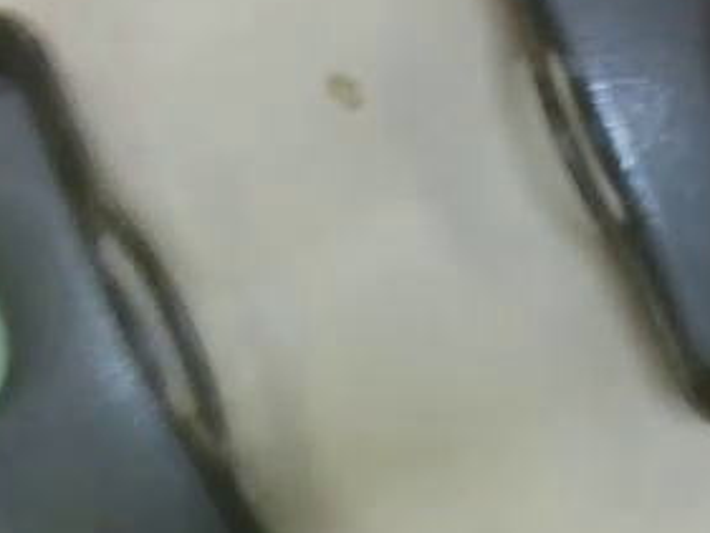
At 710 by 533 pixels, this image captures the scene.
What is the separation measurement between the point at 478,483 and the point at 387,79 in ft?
0.602

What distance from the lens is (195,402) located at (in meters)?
0.376

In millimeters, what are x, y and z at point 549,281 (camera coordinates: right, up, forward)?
(86, -6, 402)

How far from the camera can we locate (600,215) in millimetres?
403

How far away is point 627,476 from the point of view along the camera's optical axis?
1.376 feet

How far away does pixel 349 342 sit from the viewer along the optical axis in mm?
388

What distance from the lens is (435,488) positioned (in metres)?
0.400

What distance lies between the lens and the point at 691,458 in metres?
0.427

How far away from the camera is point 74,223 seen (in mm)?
362

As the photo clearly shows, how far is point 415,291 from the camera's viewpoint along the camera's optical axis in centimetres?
39.2

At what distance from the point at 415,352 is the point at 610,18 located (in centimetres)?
17.6

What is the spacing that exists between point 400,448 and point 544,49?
0.187m

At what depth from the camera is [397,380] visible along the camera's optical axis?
15.49 inches

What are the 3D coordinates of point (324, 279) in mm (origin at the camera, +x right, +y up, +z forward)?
(-13, -5, 385)

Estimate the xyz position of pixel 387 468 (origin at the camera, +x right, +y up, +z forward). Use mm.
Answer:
(13, -88, 395)

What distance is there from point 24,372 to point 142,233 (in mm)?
75

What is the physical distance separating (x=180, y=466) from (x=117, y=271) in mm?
84

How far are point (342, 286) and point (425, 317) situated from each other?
3.9 centimetres
